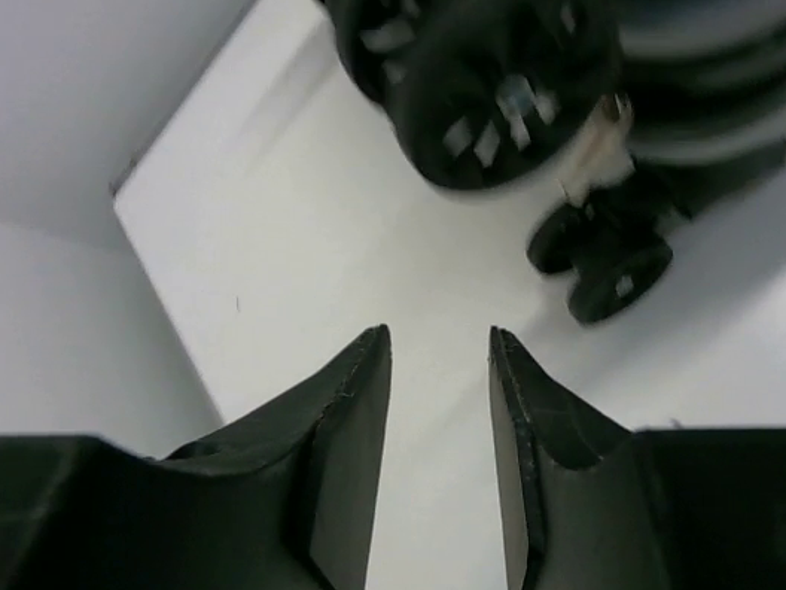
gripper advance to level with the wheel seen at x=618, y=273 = 3.1 in
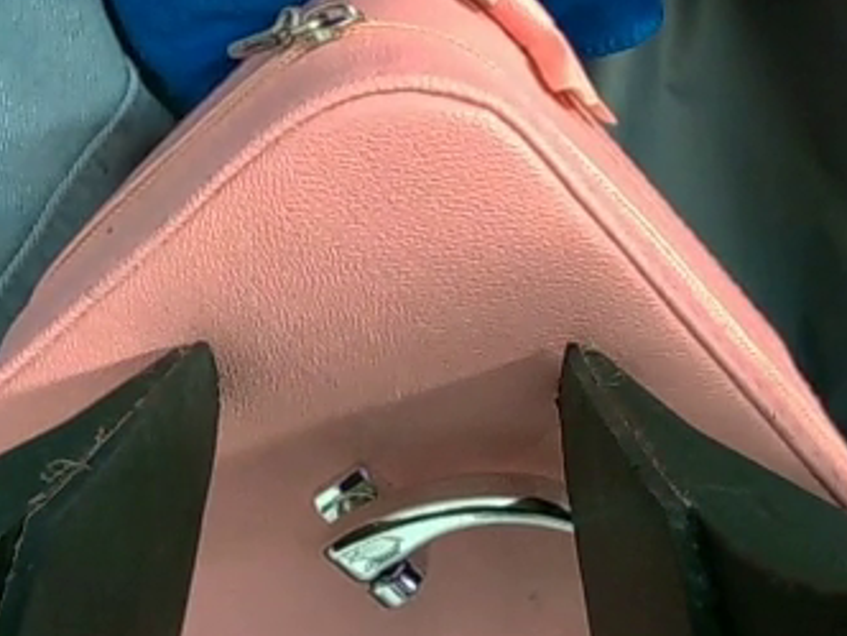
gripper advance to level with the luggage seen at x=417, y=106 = 0.6 in
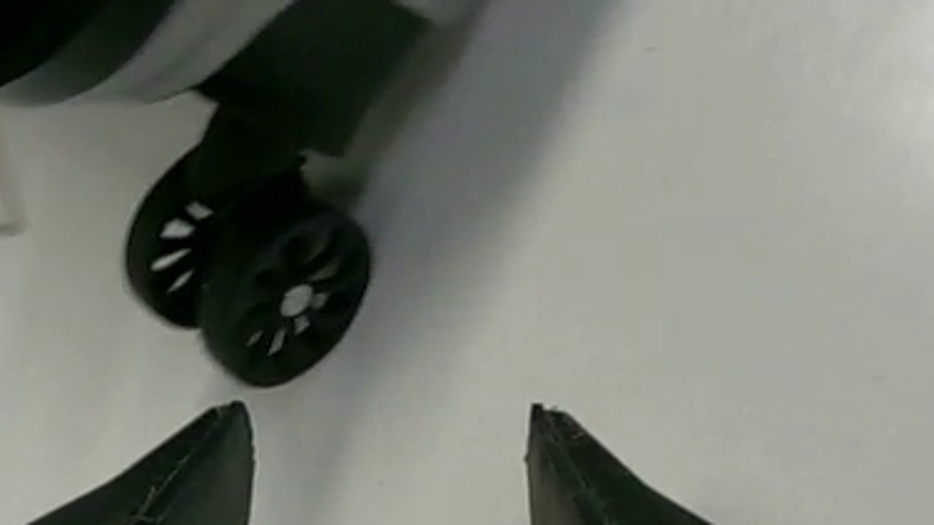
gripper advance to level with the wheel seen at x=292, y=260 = 3.7 in
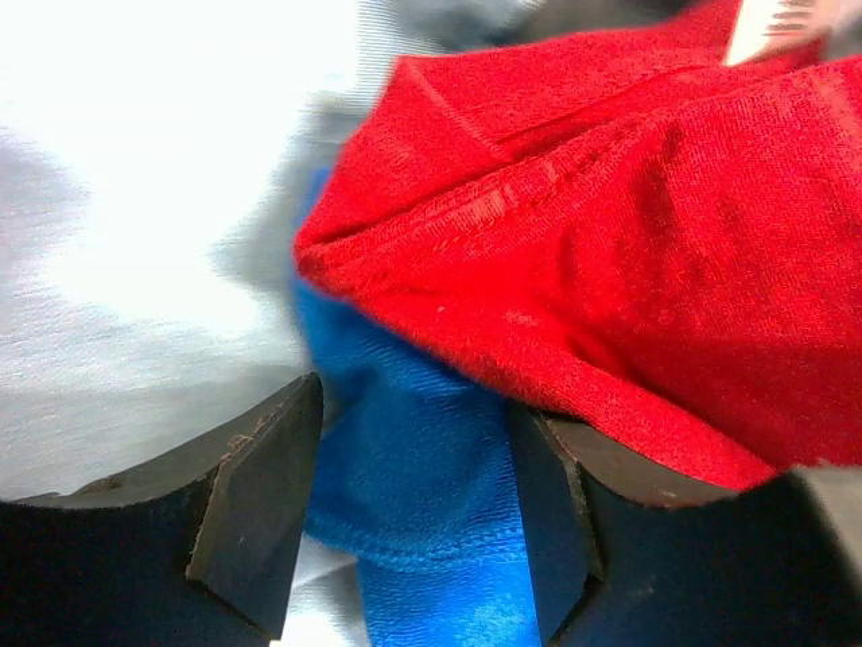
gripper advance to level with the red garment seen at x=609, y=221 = 1.2 in
